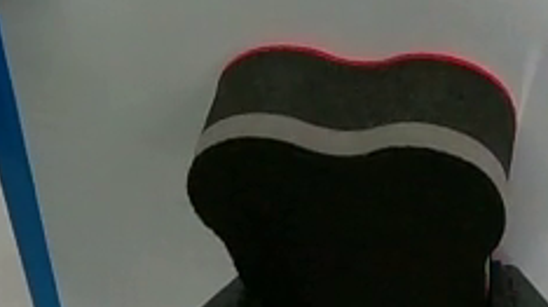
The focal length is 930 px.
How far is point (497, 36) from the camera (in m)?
0.119
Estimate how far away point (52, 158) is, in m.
0.148
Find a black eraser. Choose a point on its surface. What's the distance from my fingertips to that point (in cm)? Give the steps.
Where the fingertips would meet: at (382, 290), depth ≈ 14.9 cm
Black eraser: at (357, 226), depth ≈ 12.2 cm
Forward = object depth − fingertip depth = 12.2 − 14.9 = -2.7 cm
Right of the fingertips ≈ -0.2 cm
Down from the fingertips ≈ -1.2 cm
Total distance = √(forward² + right² + down²) = √((-2.7)² + (-0.2)² + (-1.2)²) = 3.0 cm
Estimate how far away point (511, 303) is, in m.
0.126
